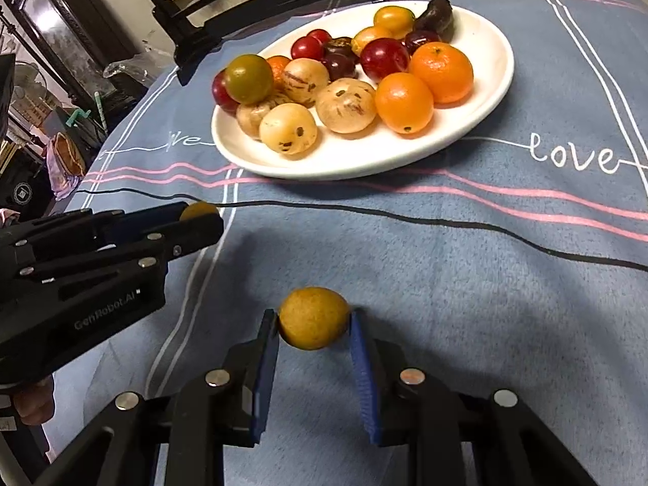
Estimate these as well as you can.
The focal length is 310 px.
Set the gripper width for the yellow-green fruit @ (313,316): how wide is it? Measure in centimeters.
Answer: ~3 centimeters
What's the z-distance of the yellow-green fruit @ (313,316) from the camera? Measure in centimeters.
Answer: ~11 centimeters
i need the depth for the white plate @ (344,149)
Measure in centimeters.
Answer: ~21 centimeters
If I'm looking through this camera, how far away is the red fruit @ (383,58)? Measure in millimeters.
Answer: ~201 millimeters
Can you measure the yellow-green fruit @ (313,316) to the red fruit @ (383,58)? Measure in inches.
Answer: ~8 inches
